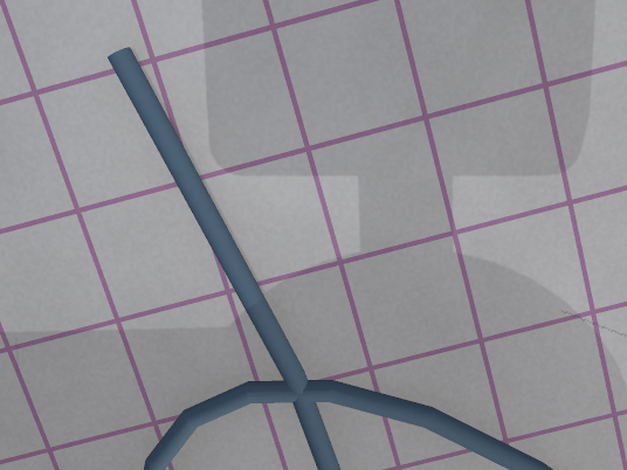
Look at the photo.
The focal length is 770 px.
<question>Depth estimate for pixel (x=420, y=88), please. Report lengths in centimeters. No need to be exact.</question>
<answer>Roughly 12 centimeters from the viewpoint.</answer>
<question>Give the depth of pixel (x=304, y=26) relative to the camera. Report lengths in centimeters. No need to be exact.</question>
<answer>Close to 12 centimeters.</answer>
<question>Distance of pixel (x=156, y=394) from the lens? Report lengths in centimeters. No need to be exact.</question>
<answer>The camera is 13 centimeters from pixel (x=156, y=394).</answer>
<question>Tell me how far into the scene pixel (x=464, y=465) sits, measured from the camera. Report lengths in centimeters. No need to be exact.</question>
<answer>The depth is 13 centimeters.</answer>
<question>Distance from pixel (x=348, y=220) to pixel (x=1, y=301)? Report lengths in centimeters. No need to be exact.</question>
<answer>I get 6 centimeters.</answer>
